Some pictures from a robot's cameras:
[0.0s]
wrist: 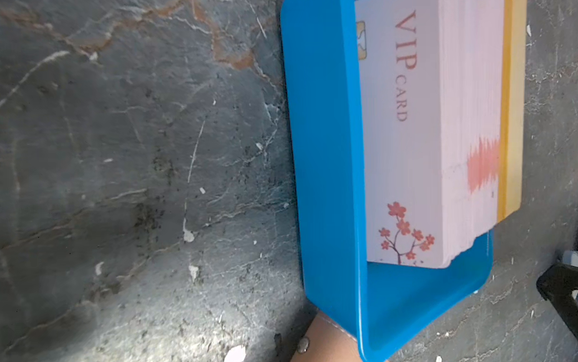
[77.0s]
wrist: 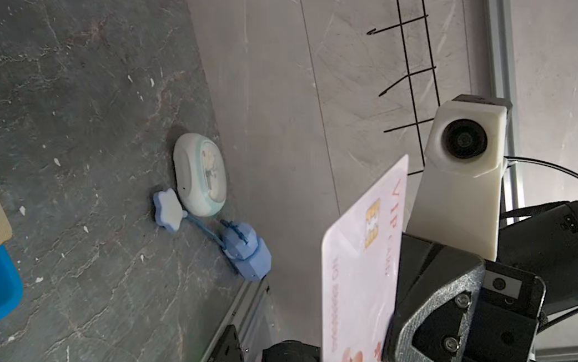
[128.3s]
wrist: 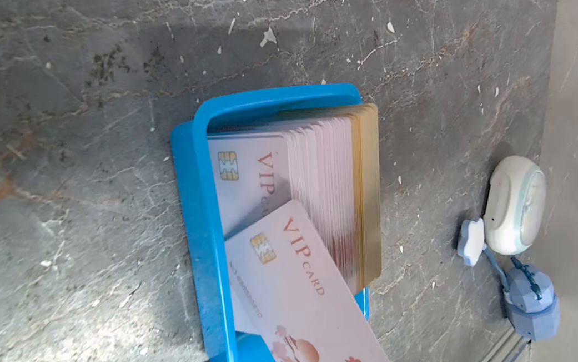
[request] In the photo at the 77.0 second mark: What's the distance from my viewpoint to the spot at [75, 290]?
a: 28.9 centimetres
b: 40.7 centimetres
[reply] a: 28.9 centimetres
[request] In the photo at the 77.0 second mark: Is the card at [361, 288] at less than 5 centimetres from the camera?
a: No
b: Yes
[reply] a: No
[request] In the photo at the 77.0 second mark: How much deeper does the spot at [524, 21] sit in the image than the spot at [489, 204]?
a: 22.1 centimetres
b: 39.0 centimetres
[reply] b: 39.0 centimetres
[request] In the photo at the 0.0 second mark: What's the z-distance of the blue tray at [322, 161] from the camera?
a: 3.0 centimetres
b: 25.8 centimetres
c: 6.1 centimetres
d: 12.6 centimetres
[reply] d: 12.6 centimetres
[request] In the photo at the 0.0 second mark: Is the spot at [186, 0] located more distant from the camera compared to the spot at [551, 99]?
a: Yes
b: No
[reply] b: No
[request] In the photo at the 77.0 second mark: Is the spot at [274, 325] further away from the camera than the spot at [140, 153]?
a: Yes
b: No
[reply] a: Yes
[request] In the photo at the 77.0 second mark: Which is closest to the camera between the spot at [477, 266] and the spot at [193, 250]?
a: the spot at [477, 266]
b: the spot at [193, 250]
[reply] a: the spot at [477, 266]
